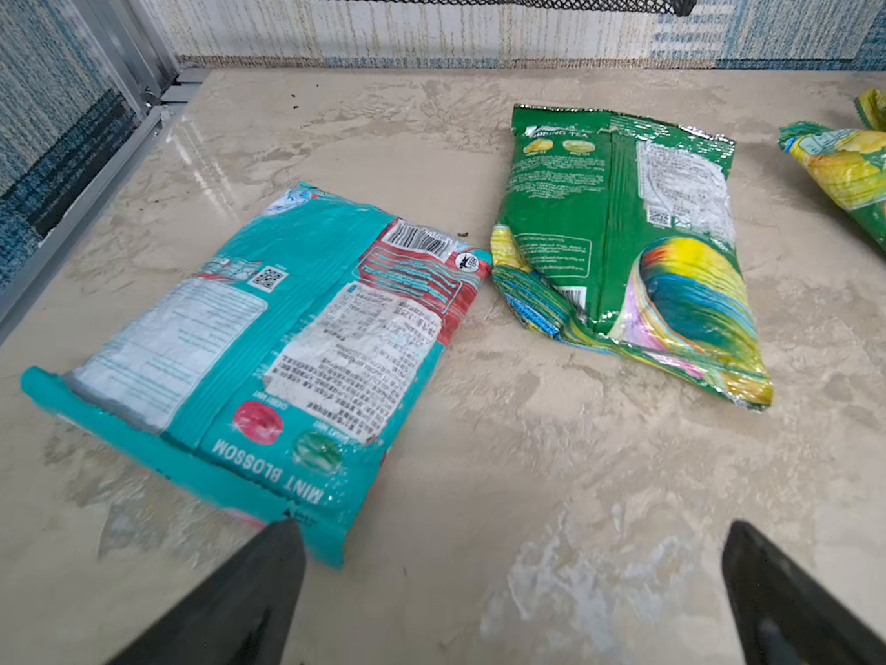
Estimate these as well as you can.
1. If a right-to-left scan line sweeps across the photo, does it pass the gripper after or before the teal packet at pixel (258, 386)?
Before
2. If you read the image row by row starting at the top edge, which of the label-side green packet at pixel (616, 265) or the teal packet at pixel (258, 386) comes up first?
The label-side green packet
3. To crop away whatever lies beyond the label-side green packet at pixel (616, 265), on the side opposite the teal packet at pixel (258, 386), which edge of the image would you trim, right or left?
Right
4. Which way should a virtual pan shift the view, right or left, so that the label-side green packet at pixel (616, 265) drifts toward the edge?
Left
